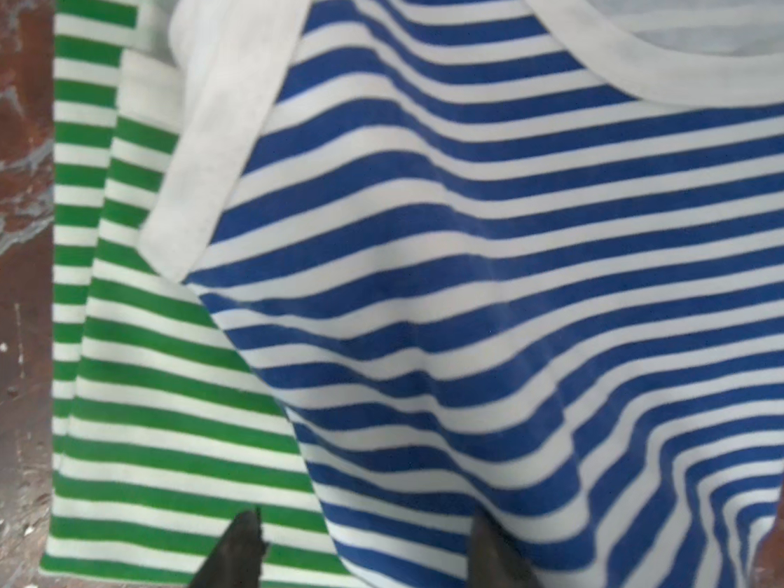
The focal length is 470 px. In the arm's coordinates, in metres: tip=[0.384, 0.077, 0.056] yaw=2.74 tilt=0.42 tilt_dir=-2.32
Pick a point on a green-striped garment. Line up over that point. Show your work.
Green-striped garment: pixel (175, 448)
Where the gripper would land: (337, 432)
Error right in the image ≈ -0.045 m
Error up in the image ≈ 0.001 m
Image right, in the arm's axes = (cos(yaw), sin(yaw)) = (cos(2.74), sin(2.74)) = (-0.920, 0.391)
Image up, in the arm's axes = (-sin(yaw), cos(yaw)) = (-0.391, -0.920)
Move = error right × image right + error up × image up = -0.045 × (-0.920, 0.391) + 0.001 × (-0.391, -0.920) = (0.041, -0.019) m
Goal = tip + move = (0.384, 0.077) + (0.041, -0.019) = (0.425, 0.058) m
Distance to move = √(0.041² + (-0.019)²) = 0.045 m
Already lined up (within 0.02 m)? 0.045 ≥ 0.02, so no
